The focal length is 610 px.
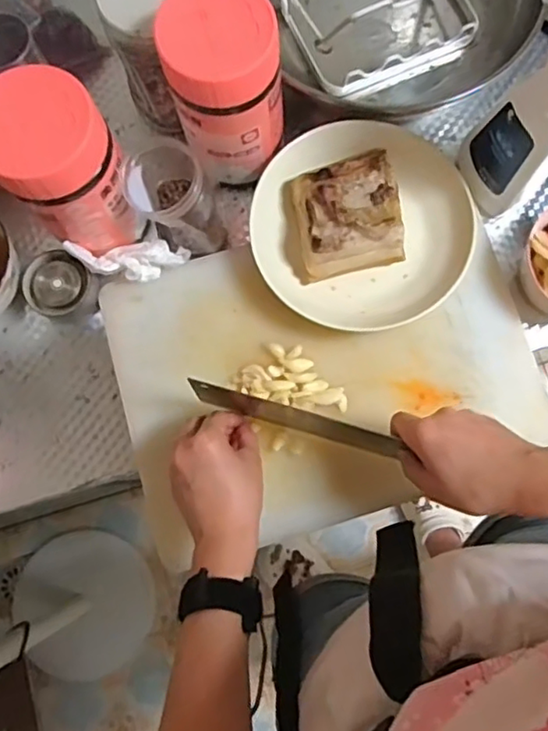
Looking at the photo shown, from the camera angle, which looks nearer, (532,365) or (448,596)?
(448,596)

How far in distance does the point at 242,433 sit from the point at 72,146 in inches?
10.65

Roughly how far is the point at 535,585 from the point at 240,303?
0.349m

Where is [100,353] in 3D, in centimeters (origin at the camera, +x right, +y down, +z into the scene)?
(-16.7, -1.2, 59.7)

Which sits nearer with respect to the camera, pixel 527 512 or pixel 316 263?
pixel 527 512

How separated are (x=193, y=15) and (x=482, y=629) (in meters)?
0.461

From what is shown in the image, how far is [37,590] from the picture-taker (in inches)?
49.65

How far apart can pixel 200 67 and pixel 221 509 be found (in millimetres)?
335

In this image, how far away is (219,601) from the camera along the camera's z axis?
1.387ft

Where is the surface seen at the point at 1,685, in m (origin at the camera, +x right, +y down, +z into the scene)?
(-0.472, 0.553, 1.101)

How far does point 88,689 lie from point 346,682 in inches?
45.21

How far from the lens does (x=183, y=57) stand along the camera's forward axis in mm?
457

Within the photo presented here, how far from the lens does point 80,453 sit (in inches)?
22.95

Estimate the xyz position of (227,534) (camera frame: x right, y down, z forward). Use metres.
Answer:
(-0.034, 0.124, 0.455)

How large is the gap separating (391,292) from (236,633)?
31.8 cm

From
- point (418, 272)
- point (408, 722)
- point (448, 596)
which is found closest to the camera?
point (408, 722)

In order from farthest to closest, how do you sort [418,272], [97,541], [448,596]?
[97,541] > [418,272] > [448,596]

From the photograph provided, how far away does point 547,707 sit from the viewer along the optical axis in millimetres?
232

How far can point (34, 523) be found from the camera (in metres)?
1.293

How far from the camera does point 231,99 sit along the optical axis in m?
0.479

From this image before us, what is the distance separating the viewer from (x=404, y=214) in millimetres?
576

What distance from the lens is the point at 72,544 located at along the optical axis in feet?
4.215

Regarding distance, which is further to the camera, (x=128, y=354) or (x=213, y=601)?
(x=128, y=354)
